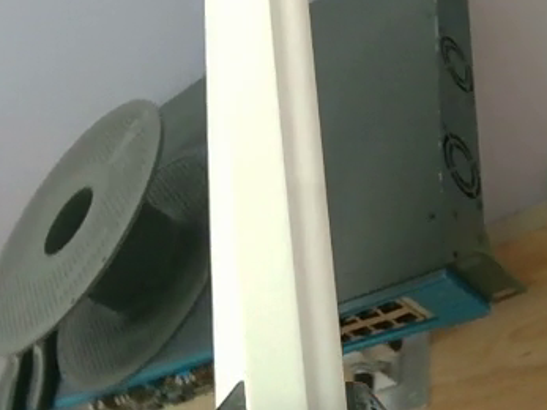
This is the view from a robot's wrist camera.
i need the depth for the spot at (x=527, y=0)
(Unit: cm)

About 50.7 centimeters

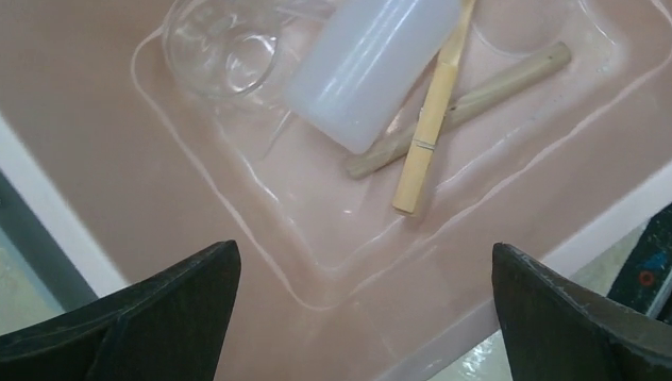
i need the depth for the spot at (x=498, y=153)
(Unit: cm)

About 27.8 centimeters

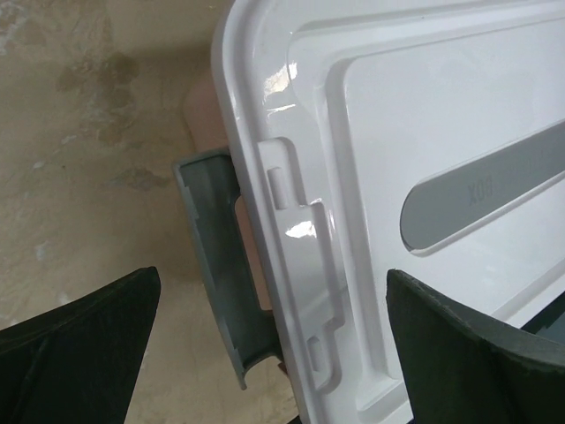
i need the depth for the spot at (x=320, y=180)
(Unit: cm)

About 14.1 centimeters

